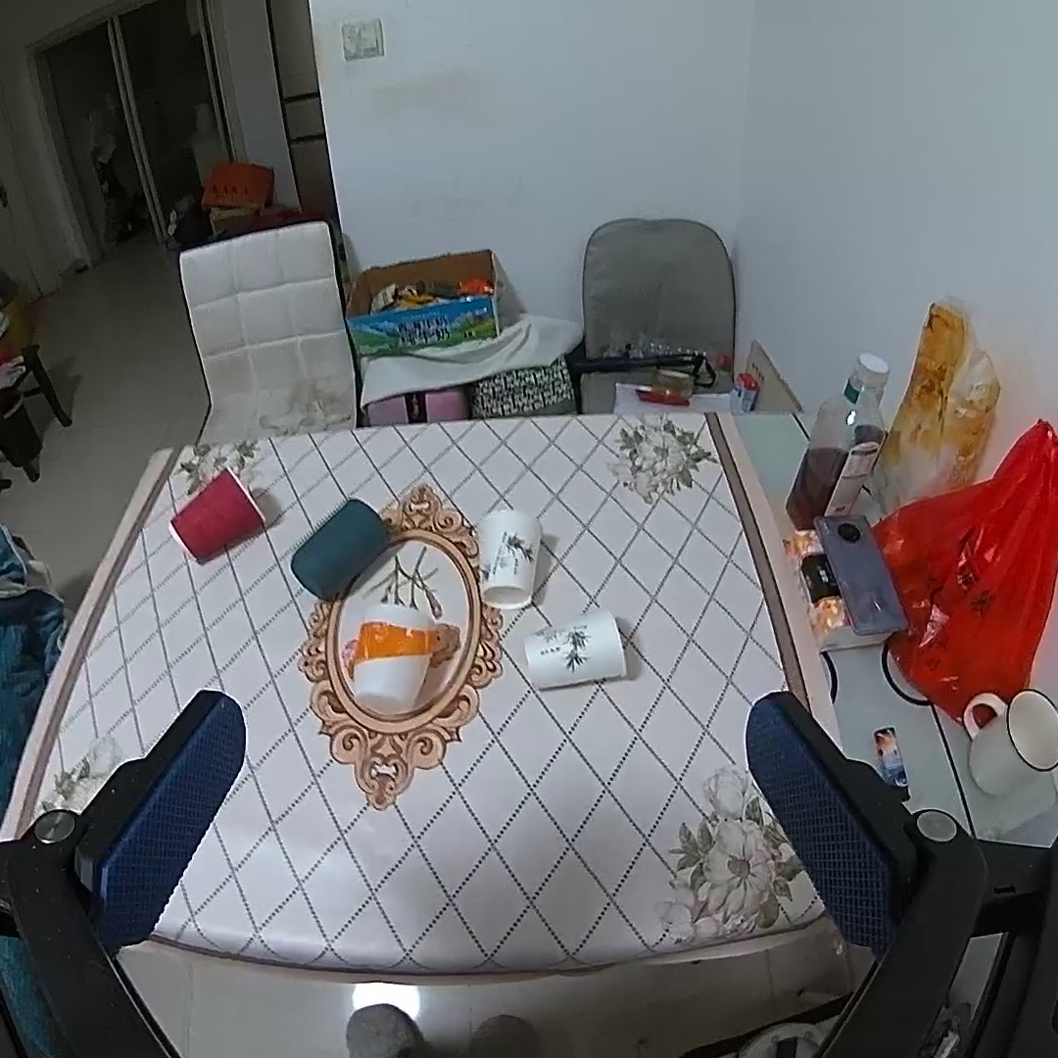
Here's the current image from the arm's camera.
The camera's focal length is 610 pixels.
### What width must the gripper clear to close on the dark teal cup located at (339, 549)?
Approximately 7.6 centimetres

### What depth would a depth sensor at the camera report for the red cup located at (216, 516)?
Approximately 70.4 centimetres

### Roughly how far is the red cup located at (216, 516) from the red bag located at (981, 563) in the actual scene?
Approximately 87.7 centimetres

### What's the overall length of the dark teal cup located at (339, 549)?
Approximately 12.0 centimetres

